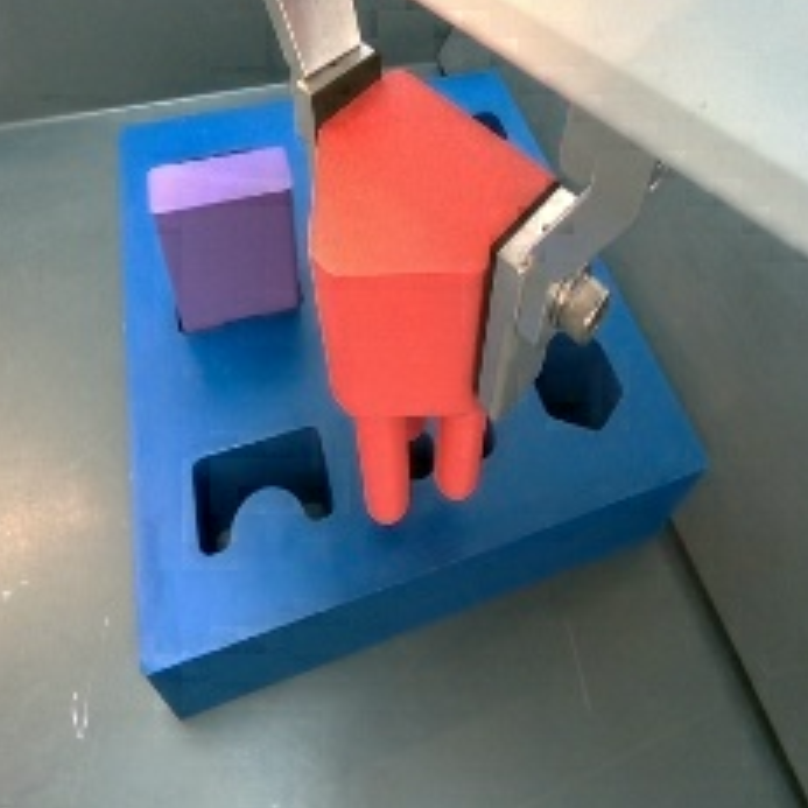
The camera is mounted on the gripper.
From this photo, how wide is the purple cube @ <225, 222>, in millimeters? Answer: 49 millimeters
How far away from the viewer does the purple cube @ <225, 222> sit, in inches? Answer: 8.3 inches
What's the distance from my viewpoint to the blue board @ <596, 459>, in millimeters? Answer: 227 millimeters
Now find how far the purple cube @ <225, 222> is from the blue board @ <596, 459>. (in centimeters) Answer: 16.6 centimeters
